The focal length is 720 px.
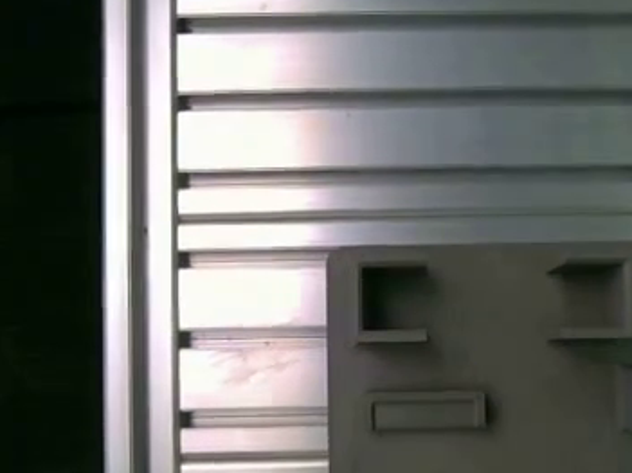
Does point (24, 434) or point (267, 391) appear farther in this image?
point (24, 434)

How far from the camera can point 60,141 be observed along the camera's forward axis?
1.268 meters

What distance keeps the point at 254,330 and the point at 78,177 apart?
38.53 inches

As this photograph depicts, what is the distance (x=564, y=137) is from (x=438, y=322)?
0.373 ft

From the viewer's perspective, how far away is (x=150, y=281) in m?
0.369

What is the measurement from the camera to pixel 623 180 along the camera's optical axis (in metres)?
0.349

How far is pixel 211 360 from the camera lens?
14.19 inches

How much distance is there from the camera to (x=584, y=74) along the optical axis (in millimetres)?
358

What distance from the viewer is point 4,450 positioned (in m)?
1.207

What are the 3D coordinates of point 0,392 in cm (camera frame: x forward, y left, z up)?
(122.2, 51.3, -25.9)

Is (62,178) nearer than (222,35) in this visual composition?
No

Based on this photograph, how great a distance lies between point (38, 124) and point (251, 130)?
1.000 meters

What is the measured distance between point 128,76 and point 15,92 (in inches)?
38.84

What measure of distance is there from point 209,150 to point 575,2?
20.0 cm

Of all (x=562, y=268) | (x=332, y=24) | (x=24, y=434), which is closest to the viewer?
(x=562, y=268)

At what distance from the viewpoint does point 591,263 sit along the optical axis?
305 mm

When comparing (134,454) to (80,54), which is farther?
(80,54)

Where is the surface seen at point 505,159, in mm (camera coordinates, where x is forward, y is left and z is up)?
(357, -95, 39)

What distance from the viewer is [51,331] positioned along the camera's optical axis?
48.28 inches

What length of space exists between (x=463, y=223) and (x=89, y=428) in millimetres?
1000

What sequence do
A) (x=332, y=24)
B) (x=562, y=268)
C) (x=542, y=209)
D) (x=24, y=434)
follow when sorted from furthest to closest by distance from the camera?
(x=24, y=434), (x=332, y=24), (x=542, y=209), (x=562, y=268)

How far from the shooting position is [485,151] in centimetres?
35.9

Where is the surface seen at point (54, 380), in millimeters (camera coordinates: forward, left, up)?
(1213, 424, -238)
